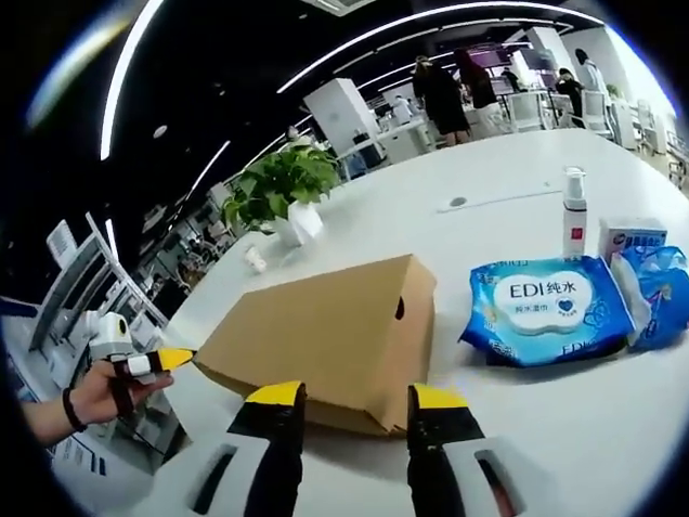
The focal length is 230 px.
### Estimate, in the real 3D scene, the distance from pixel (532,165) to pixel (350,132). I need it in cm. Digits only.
519.3

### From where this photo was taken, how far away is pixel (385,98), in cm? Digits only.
495.6

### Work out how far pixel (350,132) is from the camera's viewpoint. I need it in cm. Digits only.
481.2

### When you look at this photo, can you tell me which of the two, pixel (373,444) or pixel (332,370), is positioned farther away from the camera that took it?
pixel (373,444)

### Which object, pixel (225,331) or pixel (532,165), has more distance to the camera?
pixel (532,165)

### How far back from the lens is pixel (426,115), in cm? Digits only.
224.8

